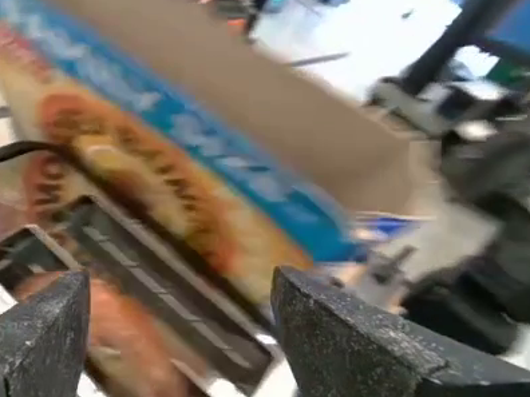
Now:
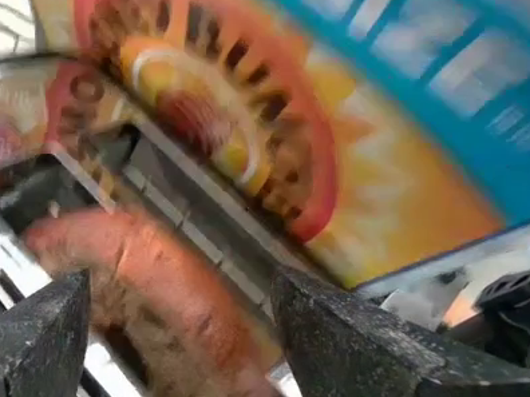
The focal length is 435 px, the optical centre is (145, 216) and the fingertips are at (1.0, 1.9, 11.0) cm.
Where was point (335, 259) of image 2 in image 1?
[242, 284]
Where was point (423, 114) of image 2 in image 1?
[256, 200]
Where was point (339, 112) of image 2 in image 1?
[216, 195]
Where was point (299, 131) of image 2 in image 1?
[198, 203]
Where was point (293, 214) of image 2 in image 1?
[209, 253]
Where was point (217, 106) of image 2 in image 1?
[145, 183]
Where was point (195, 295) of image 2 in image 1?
[131, 322]
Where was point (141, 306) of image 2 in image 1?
[94, 332]
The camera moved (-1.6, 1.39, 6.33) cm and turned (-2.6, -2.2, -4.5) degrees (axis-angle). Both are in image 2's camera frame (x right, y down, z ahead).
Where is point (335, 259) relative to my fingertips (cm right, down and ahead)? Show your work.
In image 1: (242, 284)
Lens distortion: small
Without the rotation = (242, 284) rotated by (2.6, 2.2, 4.5) degrees = (254, 273)
Parallax in x = 254 - 335 = -81 px
Pixels from centre = 254 - 145 = 109 px
Depth = (focal length × move right - pixels from centre × move ahead) / parallax = (435 × (-1.6) - 109 × 6.33) / (-81) = (-696 - 689.97) / (-81) = -1385.97 / (-81) = 17.1 cm
Right of the camera = (x - centre x) × depth / focal length = (335 - 145) × 17.1 / 435 = 7.5 cm
Down from the camera = (y - centre y) × depth / focal length = (259 - 216) × 17.1 / 435 = 1.7 cm
From the fingertips = (right, down, depth) - fingertips = (7.5, 1.7, 17.1) - (1.0, 1.9, 11.0) = (6.5, -0.2, 6.1) cm
Would the fingertips close on that exact spot? no
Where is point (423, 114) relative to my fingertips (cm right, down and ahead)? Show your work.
In image 1: (256, 200)
Lens distortion: small
Without the rotation = (256, 200) rotated by (2.6, 2.2, 4.5) degrees = (276, 189)
Parallax in x = 276 - 423 = -147 px
Pixels from centre = 276 - 145 = 131 px
Depth = (focal length × move right - pixels from centre × move ahead) / parallax = (435 × (-1.6) - 131 × 6.33) / (-147) = (-696 - 829.23) / (-147) = -1525.23 / (-147) = 10.4 cm
Right of the camera = (x - centre x) × depth / focal length = (423 - 145) × 10.4 / 435 = 6.6 cm
Down from the camera = (y - centre y) × depth / focal length = (114 - 216) × 10.4 / 435 = -2.4 cm
From the fingertips = (right, down, depth) - fingertips = (6.6, -2.4, 10.4) - (1.0, 1.9, 11.0) = (5.6, -4.3, -0.6) cm
Would the fingertips close on that exact spot? no
